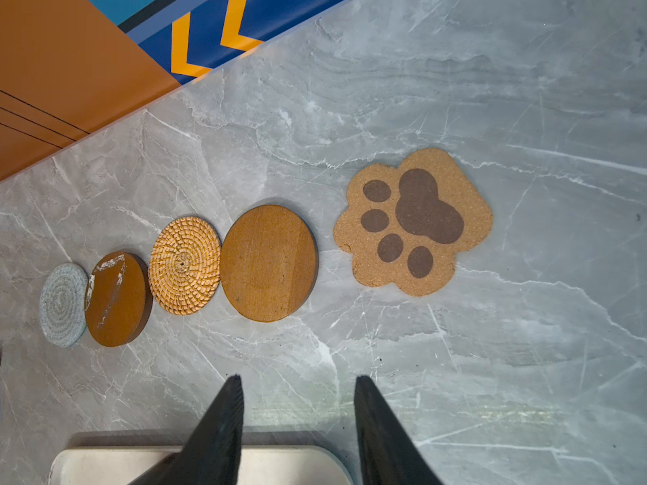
Query: How far forward, along the gripper's axis, is the paw coaster seen at <413, 222> from the tips of the jaws, in cm?
Result: 15.4
Query: How far left or right of the fingertips is the grey-white woven coaster seen at <63, 310>, in cm?
Result: 33.9 left
Query: What's the forward offset of the grey-white woven coaster seen at <63, 310> from the fingertips along the tool axis, in cm?
Result: 23.1
